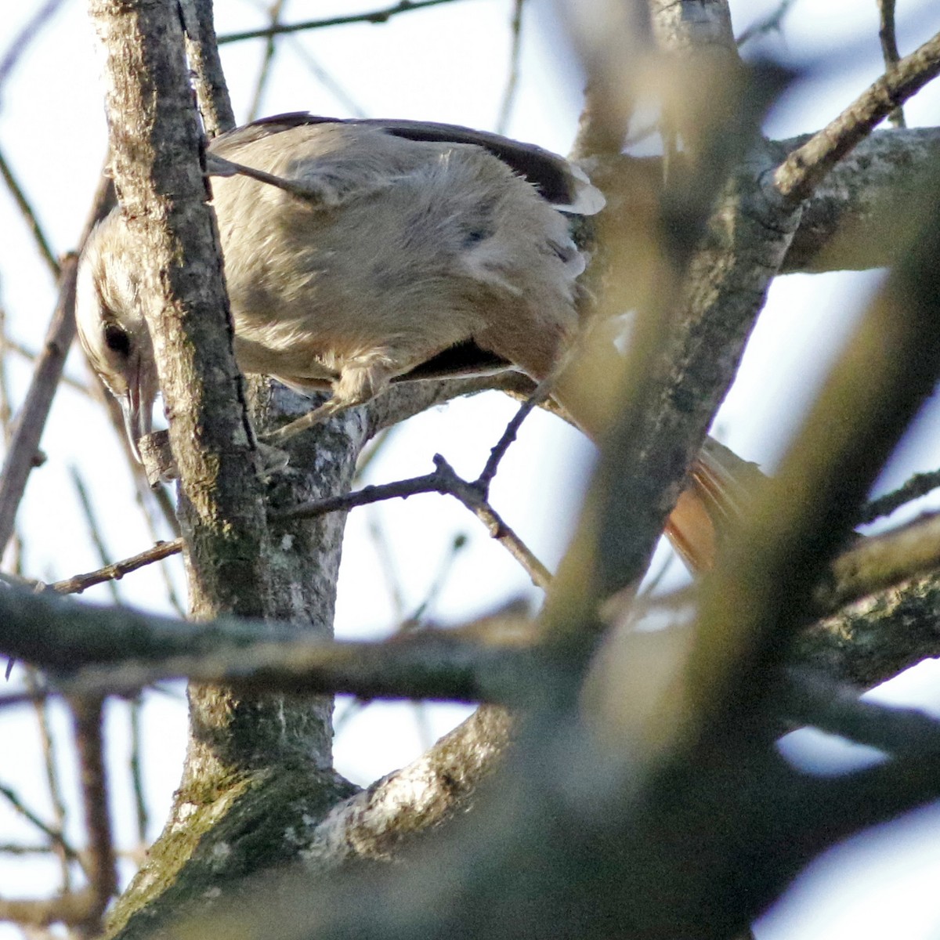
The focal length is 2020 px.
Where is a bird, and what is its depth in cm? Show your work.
Location: (381, 272)
Edges: (103, 220), (719, 446)
Span in the image = √((719 - 103)² + (446 - 220)²) = 656 px
Physical span ≈ 13.5 cm
Depth = focal length · physical span / span in the image = 2020 · 13.5 / 656 = 41.6 cm
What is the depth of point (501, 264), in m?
0.42
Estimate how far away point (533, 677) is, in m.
0.23
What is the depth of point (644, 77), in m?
0.25
